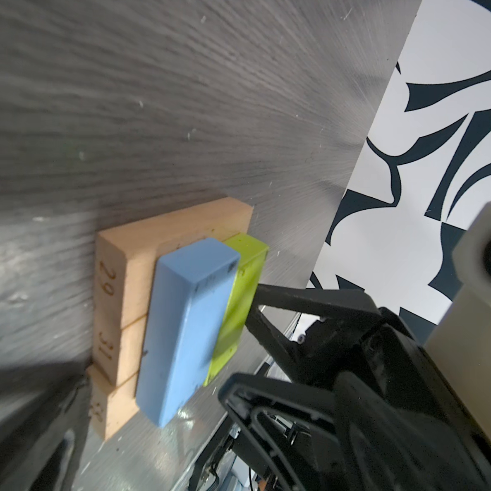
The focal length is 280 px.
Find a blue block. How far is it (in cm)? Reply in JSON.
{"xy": [197, 271], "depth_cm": 8.4}
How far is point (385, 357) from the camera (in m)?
0.138
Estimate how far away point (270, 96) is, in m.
0.135
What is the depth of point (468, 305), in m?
0.123
